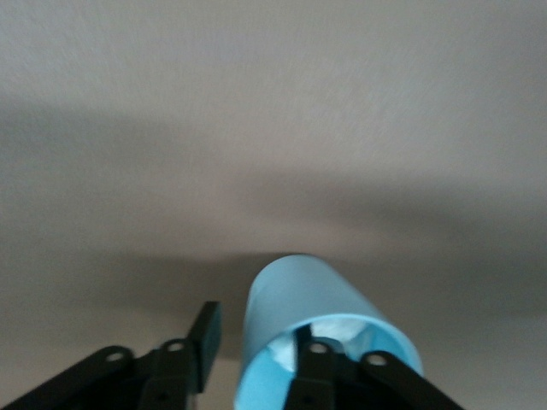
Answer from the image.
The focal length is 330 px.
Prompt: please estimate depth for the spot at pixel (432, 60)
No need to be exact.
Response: Depth: 0.18 m.

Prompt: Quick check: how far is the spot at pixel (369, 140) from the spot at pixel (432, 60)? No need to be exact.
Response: It comes to 0.05 m.

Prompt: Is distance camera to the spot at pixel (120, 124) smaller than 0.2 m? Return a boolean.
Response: true

